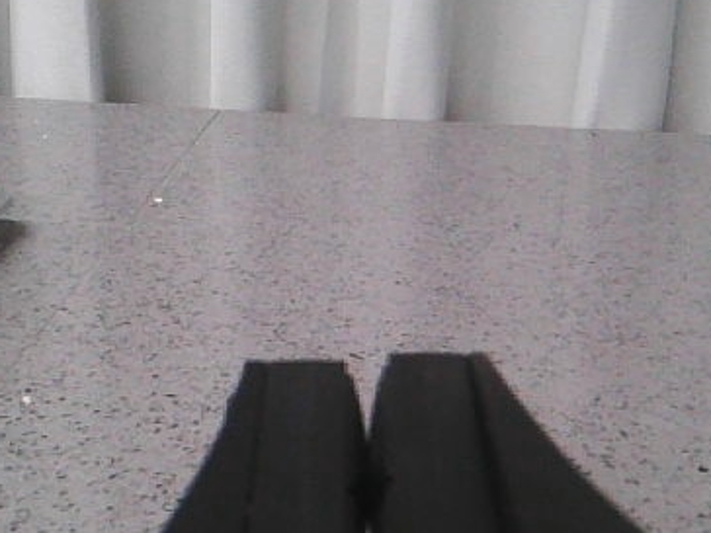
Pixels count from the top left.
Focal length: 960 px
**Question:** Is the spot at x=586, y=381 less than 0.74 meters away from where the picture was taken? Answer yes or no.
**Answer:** Yes

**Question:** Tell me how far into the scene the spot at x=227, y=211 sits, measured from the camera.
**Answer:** Approximately 0.514 meters.

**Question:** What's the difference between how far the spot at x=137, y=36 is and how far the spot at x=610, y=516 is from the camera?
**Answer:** About 0.644 meters.

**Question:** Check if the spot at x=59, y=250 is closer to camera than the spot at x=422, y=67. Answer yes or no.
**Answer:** Yes

